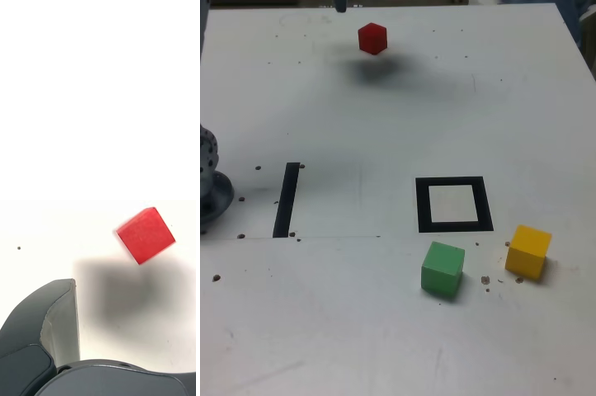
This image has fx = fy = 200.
<question>please estimate depth for the red cube at 146,235</question>
<answer>0.20 metres.</answer>
<question>Camera-to-spot at pixel 66,241 range?</question>
<answer>0.24 metres.</answer>
<question>How far apart are the red cube at 146,235 and the spot at pixel 98,244 in real space, point to point?</question>
<answer>0.06 metres.</answer>
<question>what depth is the spot at pixel 98,244 at</question>
<answer>0.24 metres.</answer>
